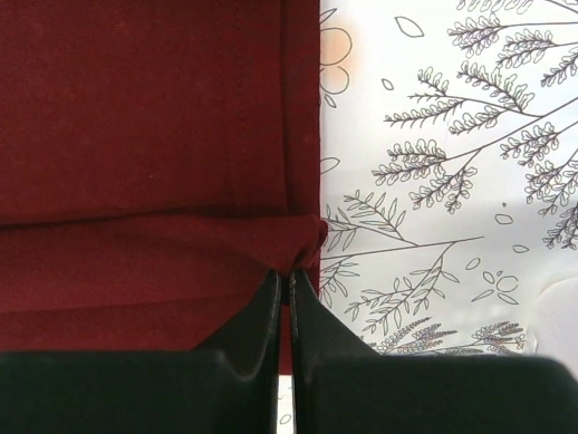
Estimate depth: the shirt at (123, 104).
0.141 metres
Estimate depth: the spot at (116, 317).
0.170 metres
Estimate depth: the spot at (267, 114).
0.142 metres
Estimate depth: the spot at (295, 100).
0.141 metres
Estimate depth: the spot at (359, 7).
0.130 metres
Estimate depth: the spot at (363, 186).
0.155 metres
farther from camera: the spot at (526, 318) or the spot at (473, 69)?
The spot at (526, 318)
